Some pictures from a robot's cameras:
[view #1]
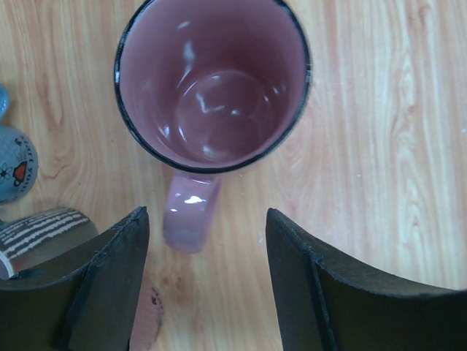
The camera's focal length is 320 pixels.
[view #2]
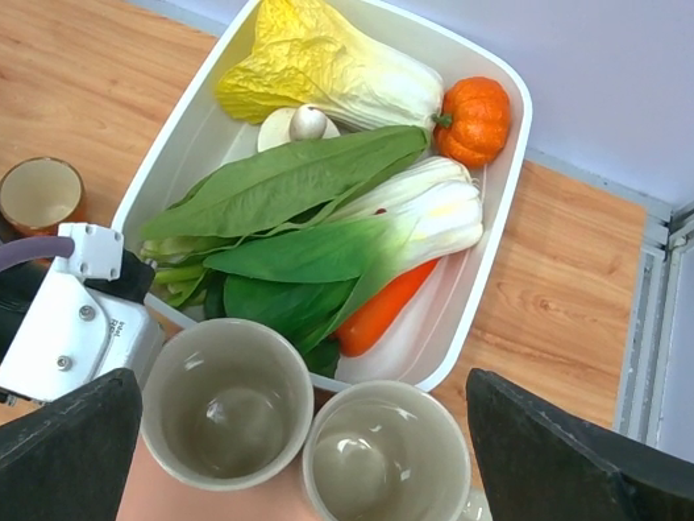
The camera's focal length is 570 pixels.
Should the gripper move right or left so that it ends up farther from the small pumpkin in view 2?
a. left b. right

a.

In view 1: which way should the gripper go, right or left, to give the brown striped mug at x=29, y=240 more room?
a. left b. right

b.

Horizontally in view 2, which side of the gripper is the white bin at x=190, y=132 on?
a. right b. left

b.

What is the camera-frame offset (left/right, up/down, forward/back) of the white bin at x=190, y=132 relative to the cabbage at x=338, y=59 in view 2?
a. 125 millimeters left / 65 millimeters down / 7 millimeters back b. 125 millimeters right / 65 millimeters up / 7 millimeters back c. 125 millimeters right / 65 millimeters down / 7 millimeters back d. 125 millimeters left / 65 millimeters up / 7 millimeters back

a.

